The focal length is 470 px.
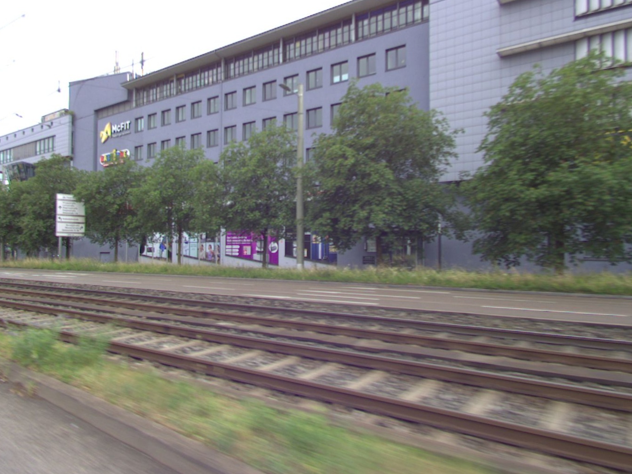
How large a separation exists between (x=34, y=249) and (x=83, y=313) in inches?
1581

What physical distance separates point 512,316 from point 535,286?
901 centimetres

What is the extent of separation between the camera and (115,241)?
40.9 meters

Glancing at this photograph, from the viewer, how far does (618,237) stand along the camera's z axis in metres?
19.0

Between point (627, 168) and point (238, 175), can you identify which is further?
point (238, 175)

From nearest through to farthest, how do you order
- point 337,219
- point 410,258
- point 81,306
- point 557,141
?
point 81,306, point 557,141, point 337,219, point 410,258

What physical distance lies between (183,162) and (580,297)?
2752 centimetres

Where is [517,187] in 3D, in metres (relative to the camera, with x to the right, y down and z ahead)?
(7.86, -1.89, 19.17)

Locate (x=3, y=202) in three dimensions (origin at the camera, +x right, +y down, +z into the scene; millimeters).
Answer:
(-33536, -3536, 47105)

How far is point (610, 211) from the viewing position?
17.9 m

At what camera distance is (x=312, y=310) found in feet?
36.1

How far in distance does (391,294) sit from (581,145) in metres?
9.51

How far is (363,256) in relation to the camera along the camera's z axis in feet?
130

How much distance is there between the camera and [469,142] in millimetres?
33557

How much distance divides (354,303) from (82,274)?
29.7m

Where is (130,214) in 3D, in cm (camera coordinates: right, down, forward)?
(-1655, -196, 4016)

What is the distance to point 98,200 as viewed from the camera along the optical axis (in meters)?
37.4

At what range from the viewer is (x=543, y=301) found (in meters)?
15.1

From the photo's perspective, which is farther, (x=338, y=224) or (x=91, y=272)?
(x=91, y=272)

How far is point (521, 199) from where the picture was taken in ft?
69.3

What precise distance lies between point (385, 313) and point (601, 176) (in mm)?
11501

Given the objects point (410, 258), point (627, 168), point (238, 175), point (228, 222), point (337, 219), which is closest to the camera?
point (627, 168)

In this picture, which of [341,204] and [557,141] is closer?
[557,141]
